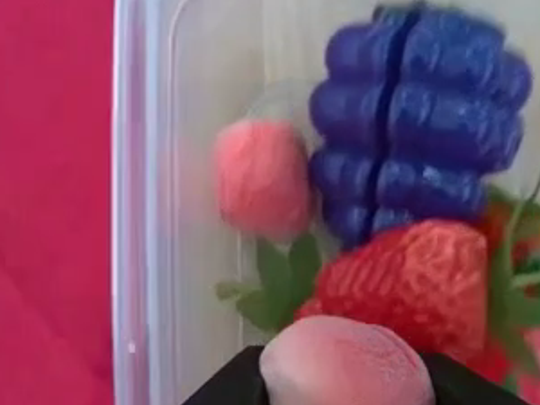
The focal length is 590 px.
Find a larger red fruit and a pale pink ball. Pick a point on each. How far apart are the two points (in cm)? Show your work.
Larger red fruit: pixel (404, 285), depth ≈ 11.3 cm
Pale pink ball: pixel (342, 371), depth ≈ 8.7 cm
Offset across the image ≈ 1.9 cm
Depth offset = 11.3 - 8.7 = 2.6 cm
Straight-line distance = sqrt(offset across the image^2 + depth offset^2) = sqrt(1.9^2 + 2.6^2) = 3.2 cm
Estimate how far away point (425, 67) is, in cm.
11.5
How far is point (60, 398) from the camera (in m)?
0.151
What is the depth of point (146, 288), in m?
0.155
